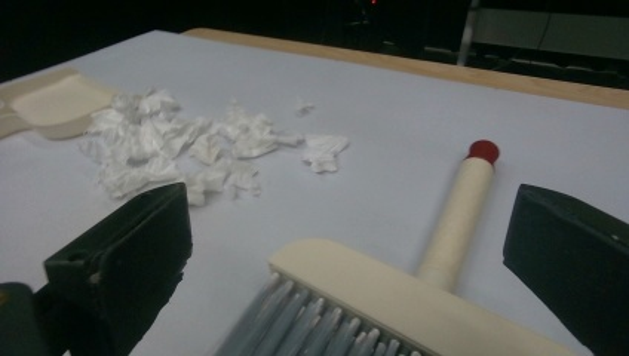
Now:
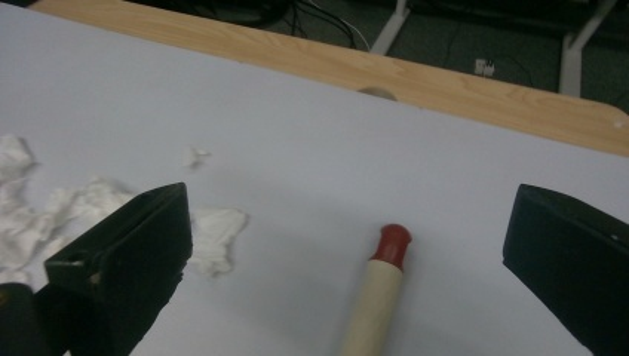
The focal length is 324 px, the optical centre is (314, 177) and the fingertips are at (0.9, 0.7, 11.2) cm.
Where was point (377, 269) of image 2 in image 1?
[472, 163]
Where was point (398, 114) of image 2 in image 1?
[474, 91]
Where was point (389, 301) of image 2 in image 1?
[484, 185]
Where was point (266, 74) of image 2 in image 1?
[358, 67]
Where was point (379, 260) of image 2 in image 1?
[473, 157]
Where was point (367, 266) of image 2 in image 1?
[461, 164]
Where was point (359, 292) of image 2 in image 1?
[455, 180]
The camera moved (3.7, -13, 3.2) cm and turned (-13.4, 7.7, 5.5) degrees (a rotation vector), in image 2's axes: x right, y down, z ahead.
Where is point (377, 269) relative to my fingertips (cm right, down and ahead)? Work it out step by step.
Same point in image 1: (472, 163)
Lens distortion: small
Without the rotation = (472, 163) rotated by (13.4, -7.7, -5.5) degrees = (421, 75)
Parallax in y = 75 − 269 = -194 px
Pixels from centre = 75 − 177 = -102 px
Depth = (focal length × move down − pixels from centre × move ahead) ÷ parallax = (324 × (-13) − (-102) × 3.2) ÷ (-194) = (-4212 − (-326.4)) ÷ (-194) = -3885.6 ÷ (-194) = 20.0 cm
Right of the camera = (x − centre x) × depth ÷ focal length = (377 − 314) × 20.0 ÷ 324 = 3.9 cm
Down from the camera = (y − centre y) × depth ÷ focal length = (269 − 177) × 20.0 ÷ 324 = 5.7 cm
Offset = (right, down, depth) − fingertips = (3.9, 5.7, 20.0) − (0.9, 0.7, 11.2) = (3.0, 5.0, 8.8) cm
Between the fingers? no
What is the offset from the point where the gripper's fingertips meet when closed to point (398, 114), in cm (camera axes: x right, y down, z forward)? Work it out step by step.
Same point in image 1: (474, 91)
Lens distortion: small
Without the rotation = (474, 91) rotated by (13.4, -7.7, -5.5) degrees = (423, -4)
Parallax in y = -4 − 114 = -118 px
Pixels from centre = -4 − 177 = -181 px
Depth = (focal length × move down − pixels from centre × move ahead) ÷ parallax = (324 × (-13) − (-181) × 3.2) ÷ (-118) = (-4212 − (-579.2)) ÷ (-118) = -3632.8 ÷ (-118) = 30.8 cm
Right of the camera = (x − centre x) × depth ÷ focal length = (398 − 314) × 30.8 ÷ 324 = 8.0 cm
Down from the camera = (y − centre y) × depth ÷ focal length = (114 − 177) × 30.8 ÷ 324 = -6.0 cm
Offset = (right, down, depth) − fingertips = (8.0, -6.0, 30.8) − (0.9, 0.7, 11.2) = (7.1, -6.7, 19.6) cm
Between the fingers? no
